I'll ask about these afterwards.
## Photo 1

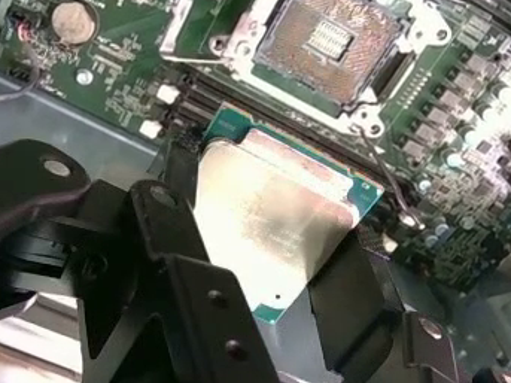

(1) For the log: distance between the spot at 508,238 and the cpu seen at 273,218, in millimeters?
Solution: 248 mm
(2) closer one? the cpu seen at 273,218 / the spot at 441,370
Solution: The spot at 441,370
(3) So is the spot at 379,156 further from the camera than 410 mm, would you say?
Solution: No
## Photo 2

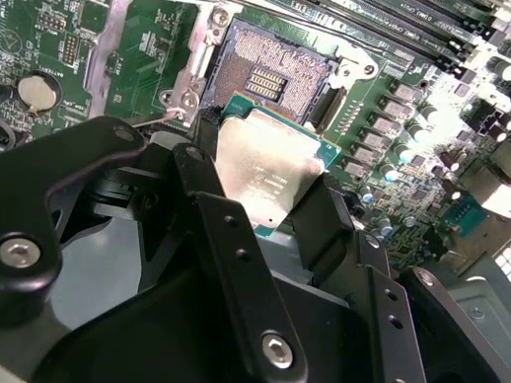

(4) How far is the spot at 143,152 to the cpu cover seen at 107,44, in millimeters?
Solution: 115 mm
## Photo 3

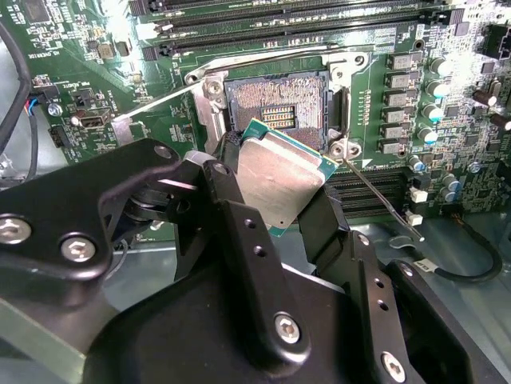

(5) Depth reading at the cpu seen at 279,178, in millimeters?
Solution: 150 mm
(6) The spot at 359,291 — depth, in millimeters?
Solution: 92 mm
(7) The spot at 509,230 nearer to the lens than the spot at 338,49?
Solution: No
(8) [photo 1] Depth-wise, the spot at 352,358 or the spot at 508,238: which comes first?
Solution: The spot at 352,358
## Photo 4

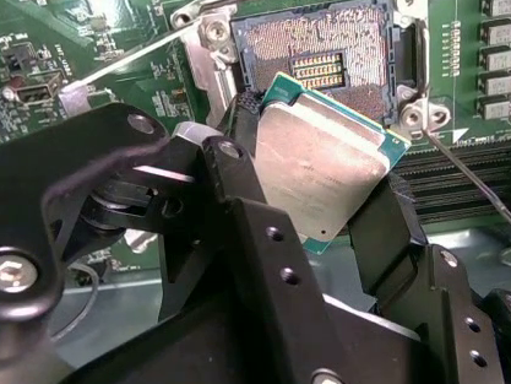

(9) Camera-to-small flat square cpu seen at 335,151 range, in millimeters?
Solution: 145 mm
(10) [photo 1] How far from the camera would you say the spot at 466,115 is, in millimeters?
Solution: 320 mm
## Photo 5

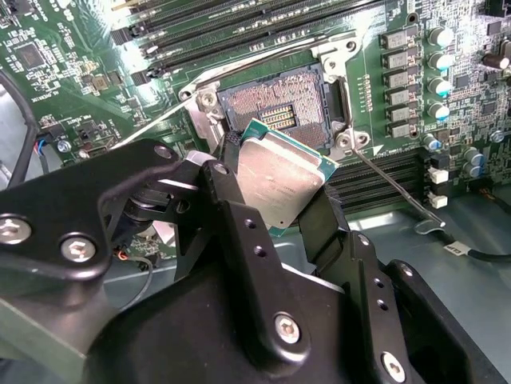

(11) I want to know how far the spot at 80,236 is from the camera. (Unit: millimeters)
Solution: 65 mm
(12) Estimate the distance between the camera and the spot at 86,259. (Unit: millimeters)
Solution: 62 mm
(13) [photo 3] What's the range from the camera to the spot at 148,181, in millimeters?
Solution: 98 mm
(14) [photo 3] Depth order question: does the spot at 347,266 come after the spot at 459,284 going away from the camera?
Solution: No
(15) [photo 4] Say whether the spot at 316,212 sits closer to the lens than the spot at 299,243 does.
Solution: No
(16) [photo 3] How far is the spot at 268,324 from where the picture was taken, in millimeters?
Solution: 62 mm
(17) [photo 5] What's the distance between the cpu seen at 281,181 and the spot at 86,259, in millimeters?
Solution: 99 mm
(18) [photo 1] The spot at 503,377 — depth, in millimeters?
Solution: 117 mm
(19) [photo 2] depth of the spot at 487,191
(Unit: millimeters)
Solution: 228 mm
